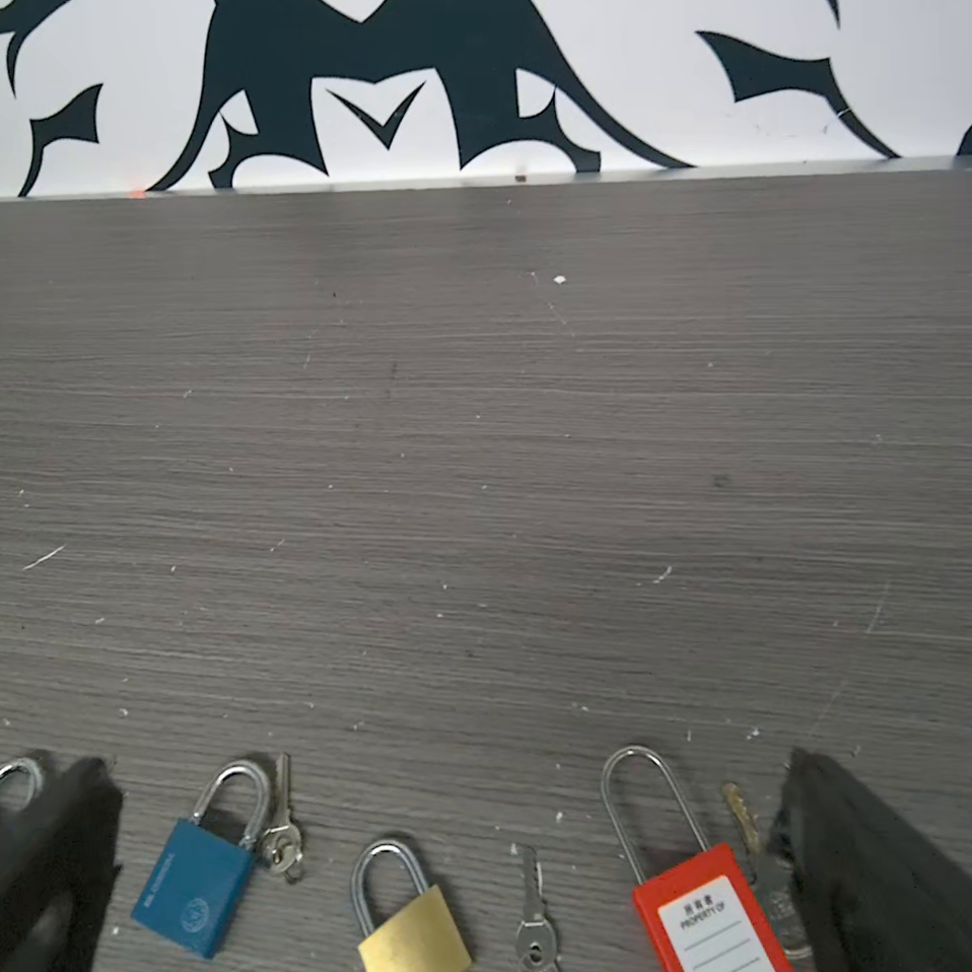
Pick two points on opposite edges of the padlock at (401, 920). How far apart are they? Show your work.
Actual size ≈ 3.3 cm
Endpoints: (363, 938), (445, 901)
Size in the image = sqrt((445 - 363)^2 + (938 - 901)^2) = 90 px
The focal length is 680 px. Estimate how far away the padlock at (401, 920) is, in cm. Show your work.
Depth = focal length * actual size / size in the image = 680 * 3.3 / 90 = 24.9 cm
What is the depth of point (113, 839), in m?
0.09
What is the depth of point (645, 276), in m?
0.46
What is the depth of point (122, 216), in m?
0.61
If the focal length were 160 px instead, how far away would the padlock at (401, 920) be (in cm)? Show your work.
Depth = focal length * actual size / size in the image = 160 * 3.3 / 90 = 5.9 cm
